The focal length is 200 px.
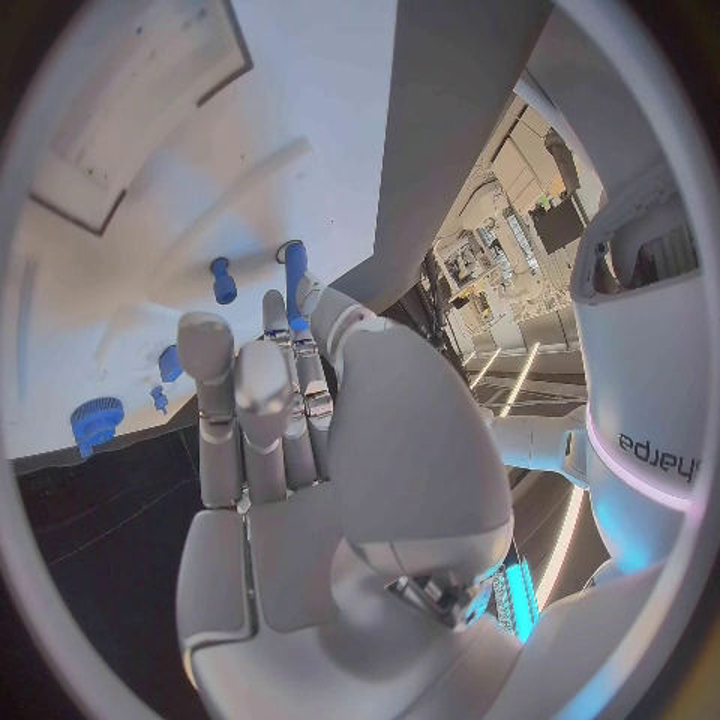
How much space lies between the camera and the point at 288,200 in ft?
0.34

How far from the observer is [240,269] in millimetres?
123

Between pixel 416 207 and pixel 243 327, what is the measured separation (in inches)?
8.75

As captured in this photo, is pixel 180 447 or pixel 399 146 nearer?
pixel 399 146

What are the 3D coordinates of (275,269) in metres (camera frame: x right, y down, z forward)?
(-0.063, -0.058, 0.150)

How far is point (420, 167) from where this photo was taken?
0.14 m

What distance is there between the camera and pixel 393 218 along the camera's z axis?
200 millimetres

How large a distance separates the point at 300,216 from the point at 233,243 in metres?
0.05

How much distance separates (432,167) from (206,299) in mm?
216

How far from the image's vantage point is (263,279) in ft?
0.49

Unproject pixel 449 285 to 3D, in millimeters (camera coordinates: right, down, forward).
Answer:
(1401, -853, 2678)

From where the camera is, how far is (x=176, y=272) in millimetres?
86

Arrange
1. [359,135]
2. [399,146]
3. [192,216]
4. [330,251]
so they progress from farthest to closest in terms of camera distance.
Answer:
[330,251], [399,146], [359,135], [192,216]

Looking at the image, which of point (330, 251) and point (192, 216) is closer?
point (192, 216)

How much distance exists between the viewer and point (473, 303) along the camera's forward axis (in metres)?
2.70

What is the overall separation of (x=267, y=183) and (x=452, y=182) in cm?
21.8

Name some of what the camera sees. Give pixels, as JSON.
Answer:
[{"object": "board", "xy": [135, 195]}, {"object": "gear", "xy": [96, 422]}]

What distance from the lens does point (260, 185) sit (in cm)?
8.2
